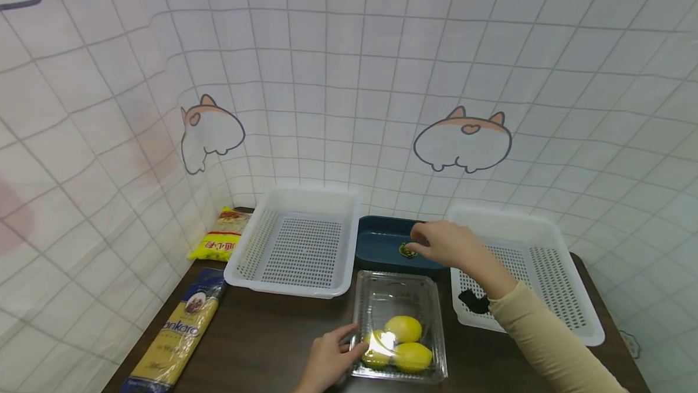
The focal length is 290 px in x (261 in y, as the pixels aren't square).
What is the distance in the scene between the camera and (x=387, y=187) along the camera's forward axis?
796mm

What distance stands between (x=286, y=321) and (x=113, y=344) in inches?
12.42

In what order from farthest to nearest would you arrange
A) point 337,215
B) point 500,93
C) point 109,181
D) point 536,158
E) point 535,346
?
point 337,215, point 536,158, point 500,93, point 109,181, point 535,346

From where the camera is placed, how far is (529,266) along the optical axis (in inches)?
30.34

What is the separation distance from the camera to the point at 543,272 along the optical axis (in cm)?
72.0

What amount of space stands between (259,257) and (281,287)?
0.576ft

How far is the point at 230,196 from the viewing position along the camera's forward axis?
870mm

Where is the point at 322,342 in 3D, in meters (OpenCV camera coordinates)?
(-0.046, 0.273, 0.488)

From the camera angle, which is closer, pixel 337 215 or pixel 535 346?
pixel 535 346

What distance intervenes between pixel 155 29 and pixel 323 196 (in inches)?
21.01

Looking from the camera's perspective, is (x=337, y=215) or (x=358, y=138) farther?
(x=337, y=215)

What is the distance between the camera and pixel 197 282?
2.245 ft

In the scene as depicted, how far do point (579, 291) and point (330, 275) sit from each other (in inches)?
21.32

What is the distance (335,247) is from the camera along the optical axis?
0.800 meters

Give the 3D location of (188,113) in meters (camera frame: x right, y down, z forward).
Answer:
(-0.339, -0.193, 0.614)

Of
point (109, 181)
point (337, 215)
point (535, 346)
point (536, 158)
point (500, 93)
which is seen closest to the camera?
point (535, 346)

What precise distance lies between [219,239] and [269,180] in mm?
224

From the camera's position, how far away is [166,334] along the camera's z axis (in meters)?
0.588

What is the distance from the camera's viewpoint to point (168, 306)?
25.39 inches

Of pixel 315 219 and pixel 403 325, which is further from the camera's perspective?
pixel 315 219

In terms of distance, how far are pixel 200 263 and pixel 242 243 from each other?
167 mm

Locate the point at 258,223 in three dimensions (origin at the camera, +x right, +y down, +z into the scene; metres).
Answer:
(-0.236, 0.078, 0.759)

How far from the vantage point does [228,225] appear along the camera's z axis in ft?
2.616
